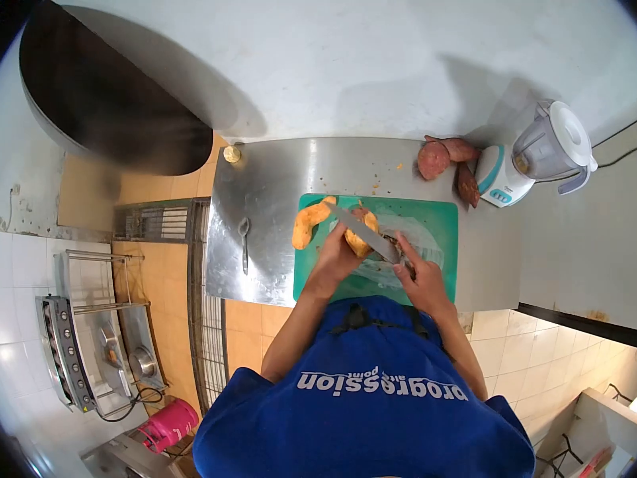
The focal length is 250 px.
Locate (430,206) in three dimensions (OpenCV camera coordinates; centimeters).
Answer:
(30.6, -9.1, 61.8)

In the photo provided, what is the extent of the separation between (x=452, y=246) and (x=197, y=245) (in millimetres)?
1654

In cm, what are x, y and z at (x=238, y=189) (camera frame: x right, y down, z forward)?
(-25.5, -15.6, 73.7)

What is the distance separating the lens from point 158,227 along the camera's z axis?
1939 millimetres

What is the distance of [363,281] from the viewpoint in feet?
1.974

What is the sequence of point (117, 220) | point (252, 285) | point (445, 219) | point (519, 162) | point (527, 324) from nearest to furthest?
point (519, 162) → point (445, 219) → point (252, 285) → point (527, 324) → point (117, 220)

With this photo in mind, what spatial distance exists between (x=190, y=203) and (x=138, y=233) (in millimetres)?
952

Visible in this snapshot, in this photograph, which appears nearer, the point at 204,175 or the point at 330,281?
the point at 330,281

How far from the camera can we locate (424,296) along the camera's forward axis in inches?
16.43

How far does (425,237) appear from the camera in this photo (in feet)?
1.878

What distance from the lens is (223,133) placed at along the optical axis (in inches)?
26.57

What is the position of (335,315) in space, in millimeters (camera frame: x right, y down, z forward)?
(31, 146, 450)

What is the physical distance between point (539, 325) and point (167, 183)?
3.288 m

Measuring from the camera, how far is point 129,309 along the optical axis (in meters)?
1.589

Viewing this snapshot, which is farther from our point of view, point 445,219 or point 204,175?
point 204,175

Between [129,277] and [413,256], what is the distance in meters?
2.145

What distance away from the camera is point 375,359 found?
306 mm

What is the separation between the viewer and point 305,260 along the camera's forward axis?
671 millimetres

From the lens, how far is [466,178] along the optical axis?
1.901ft

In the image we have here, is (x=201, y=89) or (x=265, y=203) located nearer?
(x=201, y=89)

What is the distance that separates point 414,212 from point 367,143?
1132 millimetres

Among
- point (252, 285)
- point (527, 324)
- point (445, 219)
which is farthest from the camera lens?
point (527, 324)

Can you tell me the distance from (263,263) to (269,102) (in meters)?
0.445
